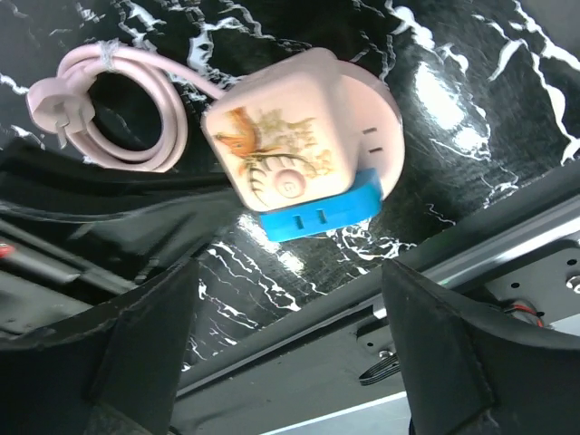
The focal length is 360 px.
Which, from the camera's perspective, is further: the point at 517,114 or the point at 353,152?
the point at 517,114

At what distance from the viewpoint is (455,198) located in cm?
25.0

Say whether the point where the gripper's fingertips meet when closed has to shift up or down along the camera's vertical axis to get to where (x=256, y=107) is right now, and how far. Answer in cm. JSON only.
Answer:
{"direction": "up", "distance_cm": 6.6}

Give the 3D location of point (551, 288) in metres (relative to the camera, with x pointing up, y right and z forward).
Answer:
(-0.052, 0.198, 0.270)

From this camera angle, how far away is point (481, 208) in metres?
0.252

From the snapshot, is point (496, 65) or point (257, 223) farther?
point (257, 223)

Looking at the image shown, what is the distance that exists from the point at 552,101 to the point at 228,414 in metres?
0.524

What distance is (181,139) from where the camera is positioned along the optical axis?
255mm

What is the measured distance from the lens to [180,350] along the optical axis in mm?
126

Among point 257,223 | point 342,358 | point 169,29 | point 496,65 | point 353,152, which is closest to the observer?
point 353,152

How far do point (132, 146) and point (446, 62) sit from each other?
22.7 centimetres

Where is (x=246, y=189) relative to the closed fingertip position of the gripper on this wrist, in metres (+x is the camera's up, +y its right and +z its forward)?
(0.035, -0.021, 0.023)

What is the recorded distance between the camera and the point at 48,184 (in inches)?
6.92

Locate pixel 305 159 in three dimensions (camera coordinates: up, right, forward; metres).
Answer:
(0.027, 0.005, 0.156)

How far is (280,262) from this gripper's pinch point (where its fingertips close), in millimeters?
171

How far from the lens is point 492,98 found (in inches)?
8.18

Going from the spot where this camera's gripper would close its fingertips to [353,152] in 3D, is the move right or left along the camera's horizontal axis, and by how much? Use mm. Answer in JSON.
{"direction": "right", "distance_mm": 30}

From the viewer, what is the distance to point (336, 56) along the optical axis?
210 mm

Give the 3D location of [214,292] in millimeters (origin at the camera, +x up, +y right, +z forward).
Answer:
(-72, -80, 360)

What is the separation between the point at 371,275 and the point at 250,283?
4.51 inches

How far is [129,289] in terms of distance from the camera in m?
0.189

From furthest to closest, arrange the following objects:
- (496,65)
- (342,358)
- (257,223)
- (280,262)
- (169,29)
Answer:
1. (342,358)
2. (280,262)
3. (257,223)
4. (169,29)
5. (496,65)

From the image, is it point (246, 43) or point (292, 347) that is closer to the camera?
point (246, 43)

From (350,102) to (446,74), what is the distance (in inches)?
2.59

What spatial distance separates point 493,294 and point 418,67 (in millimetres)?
188

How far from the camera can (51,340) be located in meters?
0.069
